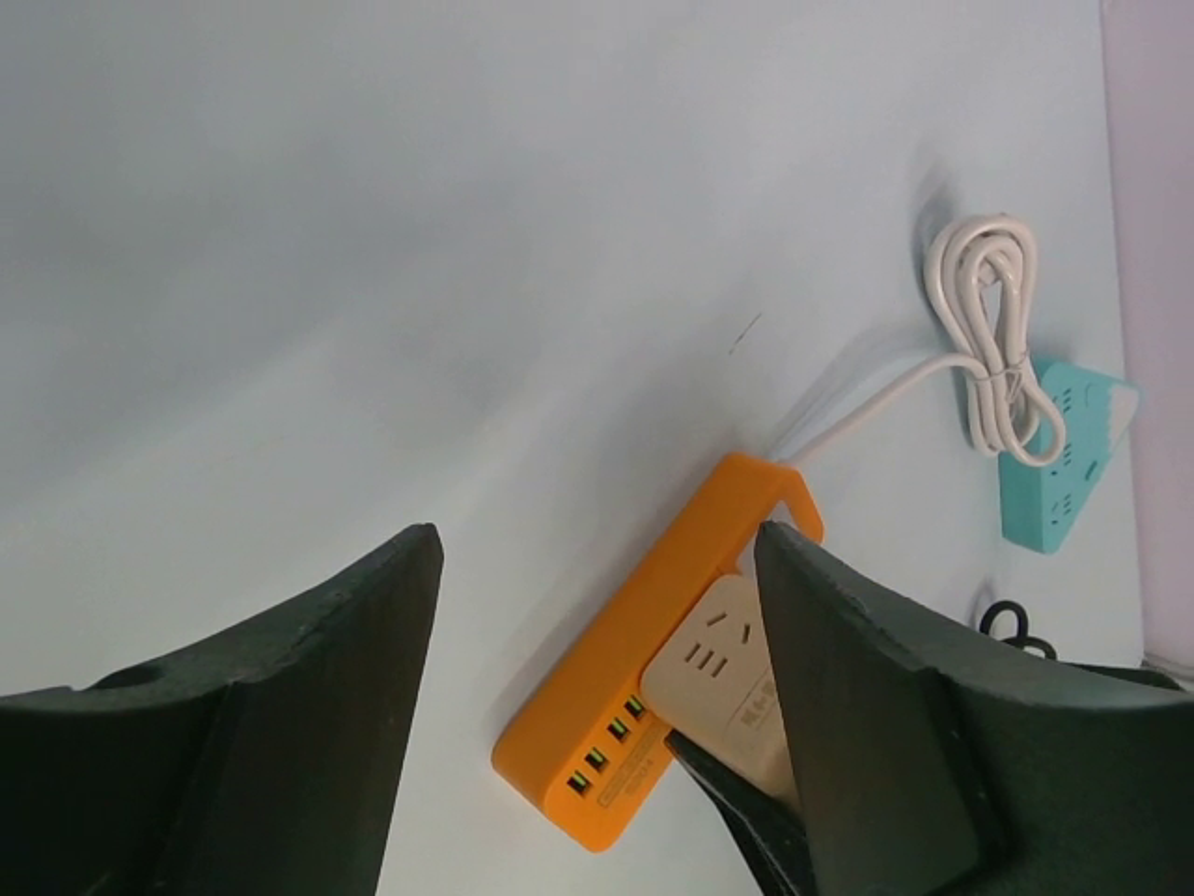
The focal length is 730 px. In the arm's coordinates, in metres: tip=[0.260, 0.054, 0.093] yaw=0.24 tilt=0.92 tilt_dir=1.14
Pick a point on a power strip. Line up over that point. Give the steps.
Power strip: pixel (583, 751)
Spot straight below the gripper: (407, 467)
Gap right in the image ~ 0.045 m
Gap up in the image ~ -0.102 m
Image right, in the arm's axes = (cos(yaw), sin(yaw)) = (cos(0.24), sin(0.24)) = (0.971, 0.238)
Image up, in the arm's axes = (-sin(yaw), cos(yaw)) = (-0.238, 0.971)
Move = gap right * image right + gap up * image up = 0.045 * (0.971, 0.238) + (-0.102) * (-0.238, 0.971) = (0.068, -0.088) m
Goal = tip + move = (0.260, 0.054) + (0.068, -0.088) = (0.328, -0.034) m
Distance to move = sqrt(0.068**2 + (-0.088)**2) = 0.111 m
Already lined up (within 0.02 m)? 0.111 >= 0.02, so no
